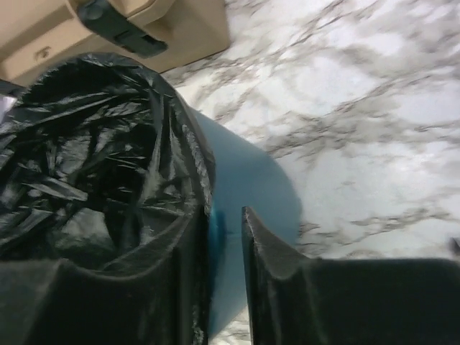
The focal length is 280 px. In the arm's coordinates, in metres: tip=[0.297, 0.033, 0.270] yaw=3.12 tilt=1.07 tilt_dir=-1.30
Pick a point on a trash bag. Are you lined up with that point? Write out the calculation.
Trash bag: at (108, 159)
Spot straight below the gripper: (221, 211)
Gap right in the picture ≈ -0.146 m
Gap up in the picture ≈ 0.050 m
Picture right, in the arm's axes = (cos(yaw), sin(yaw)) = (cos(3.12), sin(3.12)) = (-1.000, 0.022)
Picture up, in the arm's axes = (-sin(yaw), cos(yaw)) = (-0.022, -1.000)
Move = gap right × picture right + gap up × picture up = -0.146 × (-1.000, 0.022) + 0.050 × (-0.022, -1.000) = (0.145, -0.053) m
Target = tip + move = (0.297, 0.033) + (0.145, -0.053) = (0.442, -0.020) m
Length of the move = √(0.145² + (-0.053)²) = 0.154 m
Lined up (within 0.02 m)? 0.154 ≥ 0.02, so no
